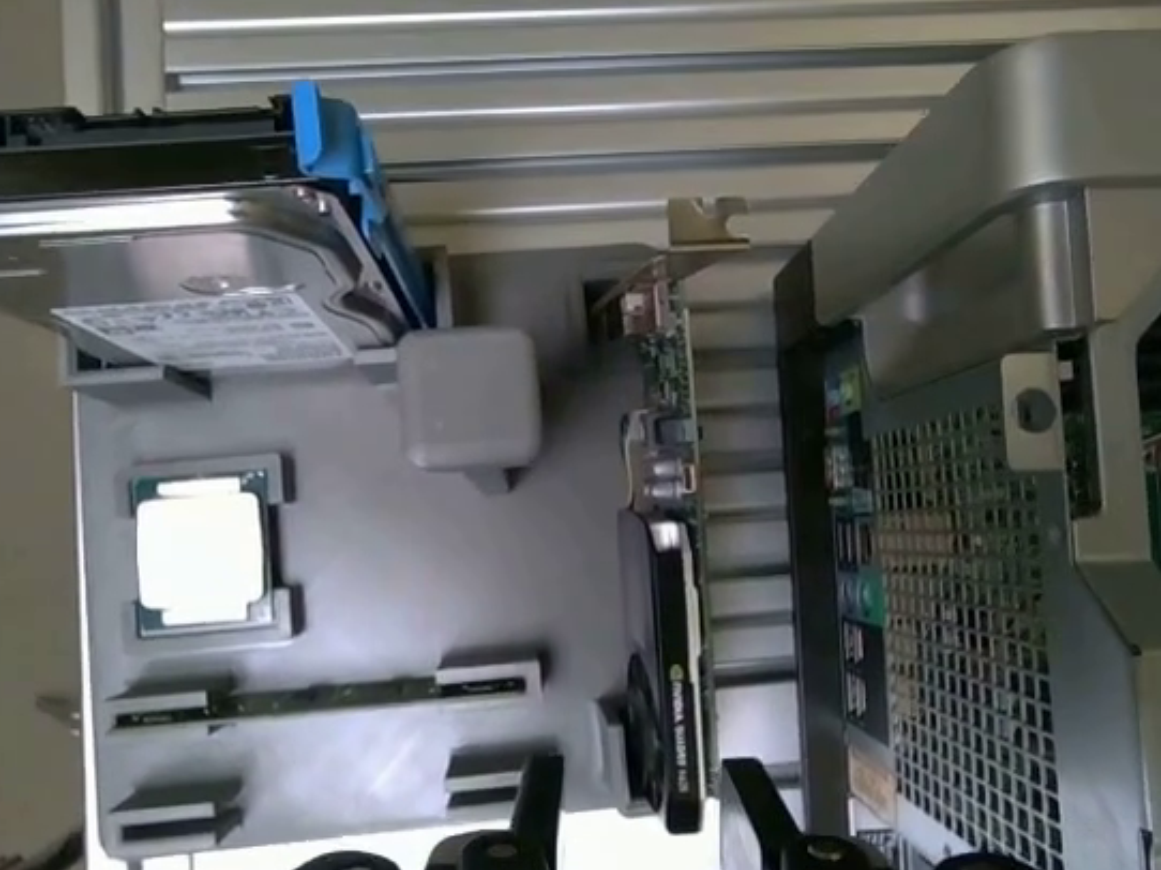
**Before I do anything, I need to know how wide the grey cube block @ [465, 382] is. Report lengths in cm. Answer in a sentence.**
The grey cube block @ [465, 382] is approximately 2.8cm in width.

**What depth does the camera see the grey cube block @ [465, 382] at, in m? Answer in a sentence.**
The distance between the lens and the grey cube block @ [465, 382] is 0.172m.

